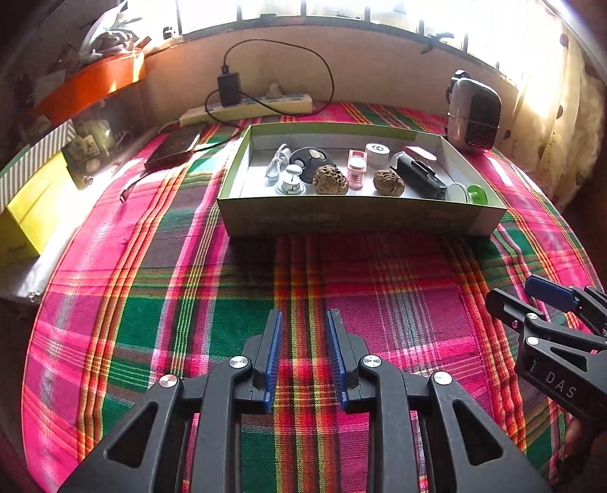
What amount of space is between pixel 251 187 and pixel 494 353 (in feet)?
0.783

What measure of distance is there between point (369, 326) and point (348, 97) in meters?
0.529

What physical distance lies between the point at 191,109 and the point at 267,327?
0.494 meters

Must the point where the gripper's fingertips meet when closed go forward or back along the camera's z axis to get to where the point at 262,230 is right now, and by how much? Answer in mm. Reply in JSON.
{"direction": "forward", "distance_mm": 34}

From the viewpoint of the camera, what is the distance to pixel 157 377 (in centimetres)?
10.3

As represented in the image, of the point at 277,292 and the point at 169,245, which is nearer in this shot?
the point at 277,292

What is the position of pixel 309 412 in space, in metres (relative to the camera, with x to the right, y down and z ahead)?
(0.003, 0.076, 0.097)

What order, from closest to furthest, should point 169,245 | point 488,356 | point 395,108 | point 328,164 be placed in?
1. point 488,356
2. point 169,245
3. point 328,164
4. point 395,108

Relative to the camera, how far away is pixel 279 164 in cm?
21.8

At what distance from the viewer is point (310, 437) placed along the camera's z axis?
0.088 metres

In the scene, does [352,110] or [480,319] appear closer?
[480,319]

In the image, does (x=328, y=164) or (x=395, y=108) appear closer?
(x=328, y=164)

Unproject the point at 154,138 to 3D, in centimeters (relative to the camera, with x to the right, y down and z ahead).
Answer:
(-29.9, -23.8, 35.5)

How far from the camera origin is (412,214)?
154 millimetres

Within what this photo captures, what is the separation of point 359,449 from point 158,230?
0.712ft

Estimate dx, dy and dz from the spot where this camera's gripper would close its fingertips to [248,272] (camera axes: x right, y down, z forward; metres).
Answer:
(-0.036, -0.025, 0.019)

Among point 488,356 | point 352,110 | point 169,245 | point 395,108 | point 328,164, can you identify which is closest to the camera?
point 488,356

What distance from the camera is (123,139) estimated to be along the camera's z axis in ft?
1.095

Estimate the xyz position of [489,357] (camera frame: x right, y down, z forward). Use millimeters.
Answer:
(120, 65, 104)

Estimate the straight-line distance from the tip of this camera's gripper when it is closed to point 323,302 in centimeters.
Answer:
1.5

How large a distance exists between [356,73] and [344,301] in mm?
525

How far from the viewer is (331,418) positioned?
9.4cm

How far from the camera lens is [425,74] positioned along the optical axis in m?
0.377

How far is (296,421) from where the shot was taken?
0.093 metres

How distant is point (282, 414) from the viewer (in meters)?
0.096

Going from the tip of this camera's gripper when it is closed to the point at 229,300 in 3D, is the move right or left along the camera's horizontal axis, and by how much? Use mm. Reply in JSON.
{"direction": "left", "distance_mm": 45}

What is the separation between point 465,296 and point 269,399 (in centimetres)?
14.4
